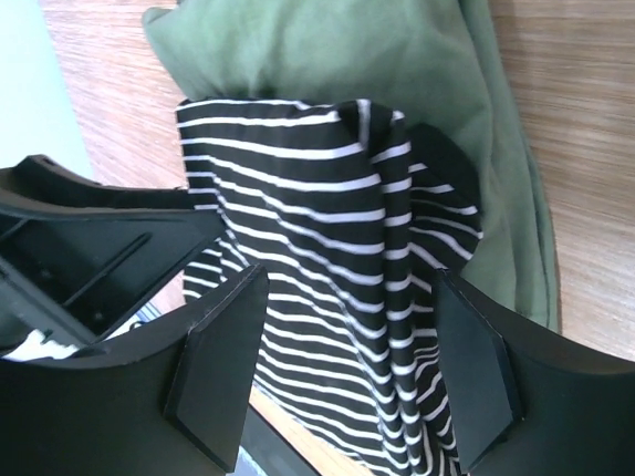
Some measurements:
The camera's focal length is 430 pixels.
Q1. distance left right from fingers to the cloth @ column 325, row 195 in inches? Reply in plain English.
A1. Looks like 0.3 inches to the left.

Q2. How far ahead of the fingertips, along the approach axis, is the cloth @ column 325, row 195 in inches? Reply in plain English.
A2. About 0.5 inches along the axis.

